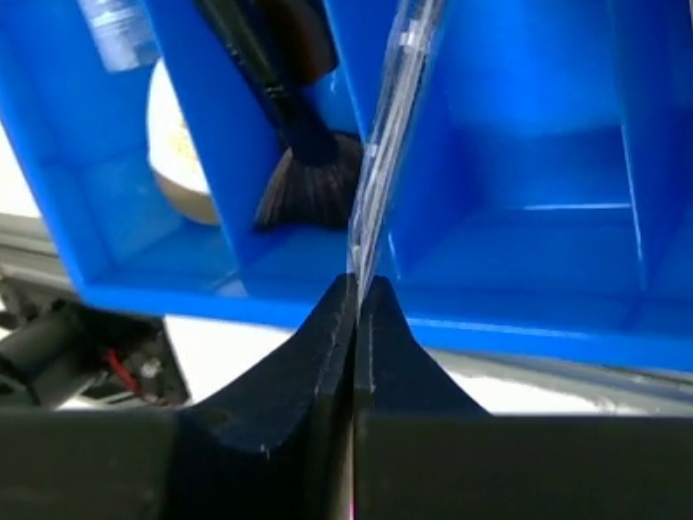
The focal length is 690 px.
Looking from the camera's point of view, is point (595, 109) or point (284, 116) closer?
point (595, 109)

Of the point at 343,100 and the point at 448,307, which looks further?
the point at 343,100

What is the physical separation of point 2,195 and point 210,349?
0.686ft

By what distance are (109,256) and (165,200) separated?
3.9 centimetres

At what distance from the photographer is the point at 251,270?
0.941ft

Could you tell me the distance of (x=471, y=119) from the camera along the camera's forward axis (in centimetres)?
25.5

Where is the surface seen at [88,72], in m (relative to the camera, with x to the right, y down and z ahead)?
(-0.120, -0.087, 0.320)

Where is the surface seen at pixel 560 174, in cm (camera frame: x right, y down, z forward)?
(7.9, -3.1, 24.6)

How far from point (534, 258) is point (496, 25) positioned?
0.082 meters

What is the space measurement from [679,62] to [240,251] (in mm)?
180

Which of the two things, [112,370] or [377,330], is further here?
[112,370]

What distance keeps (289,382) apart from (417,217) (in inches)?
6.36

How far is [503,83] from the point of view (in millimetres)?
242

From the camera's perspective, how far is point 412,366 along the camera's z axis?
0.095m

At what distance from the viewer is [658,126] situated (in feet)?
0.627

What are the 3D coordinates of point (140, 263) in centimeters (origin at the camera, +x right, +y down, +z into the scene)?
(-9.7, 0.1, 33.2)

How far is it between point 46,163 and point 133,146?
4.4 centimetres

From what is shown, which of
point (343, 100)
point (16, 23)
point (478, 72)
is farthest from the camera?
point (16, 23)

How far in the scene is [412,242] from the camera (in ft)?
0.801

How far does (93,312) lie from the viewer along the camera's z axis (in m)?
0.497

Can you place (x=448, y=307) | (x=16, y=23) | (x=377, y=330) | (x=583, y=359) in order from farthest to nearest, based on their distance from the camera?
(x=16, y=23) → (x=448, y=307) → (x=583, y=359) → (x=377, y=330)

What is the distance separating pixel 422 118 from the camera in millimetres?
245

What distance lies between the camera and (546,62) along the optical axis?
229 mm
